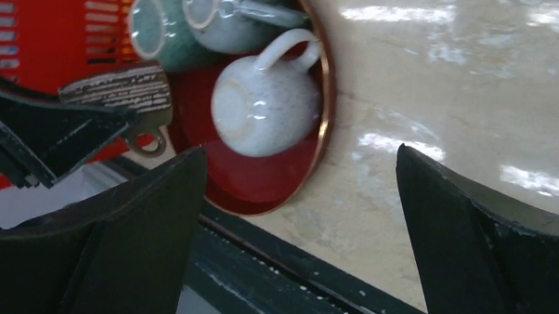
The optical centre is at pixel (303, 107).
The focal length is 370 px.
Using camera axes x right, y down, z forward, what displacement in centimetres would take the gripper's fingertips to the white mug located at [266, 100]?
(-3.1, -2.3, 16.3)
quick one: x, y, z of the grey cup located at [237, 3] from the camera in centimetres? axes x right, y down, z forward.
(-5.9, -9.2, 32.5)
